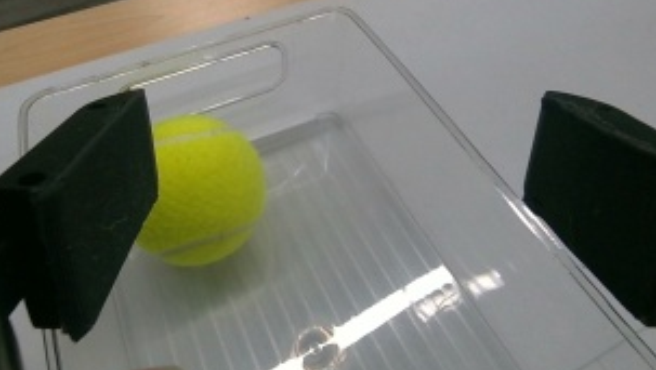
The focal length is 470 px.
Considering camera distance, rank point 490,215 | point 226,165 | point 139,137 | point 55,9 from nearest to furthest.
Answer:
point 139,137
point 226,165
point 490,215
point 55,9

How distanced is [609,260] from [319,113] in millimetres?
222

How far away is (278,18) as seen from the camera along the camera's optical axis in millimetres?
351

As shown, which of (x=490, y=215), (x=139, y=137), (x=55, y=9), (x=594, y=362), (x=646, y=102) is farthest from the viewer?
(x=55, y=9)

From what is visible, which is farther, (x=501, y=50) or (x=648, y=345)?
(x=501, y=50)

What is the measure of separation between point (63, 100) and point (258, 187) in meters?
0.09

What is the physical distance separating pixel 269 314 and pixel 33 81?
236mm

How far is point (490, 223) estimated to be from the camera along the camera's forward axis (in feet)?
0.82

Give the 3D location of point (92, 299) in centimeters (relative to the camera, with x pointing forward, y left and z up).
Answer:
(7.7, 3.9, -1.9)

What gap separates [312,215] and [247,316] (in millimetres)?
62

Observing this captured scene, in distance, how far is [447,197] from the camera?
0.839 feet

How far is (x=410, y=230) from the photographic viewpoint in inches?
9.71

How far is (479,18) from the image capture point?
1.159 feet

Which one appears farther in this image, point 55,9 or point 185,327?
point 55,9

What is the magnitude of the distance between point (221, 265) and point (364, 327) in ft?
0.24

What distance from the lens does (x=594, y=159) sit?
3.30 inches

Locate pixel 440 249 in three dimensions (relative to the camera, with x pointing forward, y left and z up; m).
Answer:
(0.241, -0.056, -0.032)

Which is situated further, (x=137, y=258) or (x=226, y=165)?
(x=137, y=258)

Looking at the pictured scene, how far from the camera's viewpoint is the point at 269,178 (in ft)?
0.86

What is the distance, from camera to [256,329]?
215 mm

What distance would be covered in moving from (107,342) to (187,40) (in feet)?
0.70

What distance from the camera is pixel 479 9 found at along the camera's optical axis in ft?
1.18

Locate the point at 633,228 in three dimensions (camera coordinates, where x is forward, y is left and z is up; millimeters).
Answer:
(78, -49, -7)
